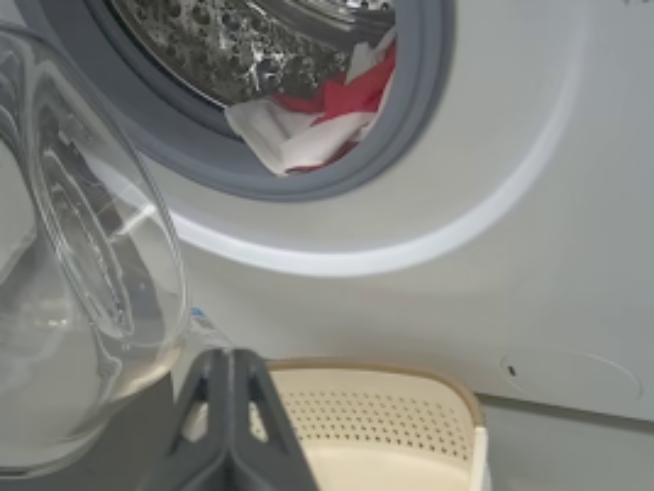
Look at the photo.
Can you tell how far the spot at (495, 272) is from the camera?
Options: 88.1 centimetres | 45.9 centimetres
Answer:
45.9 centimetres
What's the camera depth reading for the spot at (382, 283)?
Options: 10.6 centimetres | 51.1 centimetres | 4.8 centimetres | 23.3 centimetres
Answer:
51.1 centimetres
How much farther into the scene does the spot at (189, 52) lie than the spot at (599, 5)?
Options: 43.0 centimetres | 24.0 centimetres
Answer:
24.0 centimetres
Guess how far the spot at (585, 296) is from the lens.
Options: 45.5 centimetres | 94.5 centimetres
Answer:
45.5 centimetres
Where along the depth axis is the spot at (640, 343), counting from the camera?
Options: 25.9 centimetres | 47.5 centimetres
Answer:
47.5 centimetres
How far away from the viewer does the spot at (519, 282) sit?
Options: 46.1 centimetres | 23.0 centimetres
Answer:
46.1 centimetres
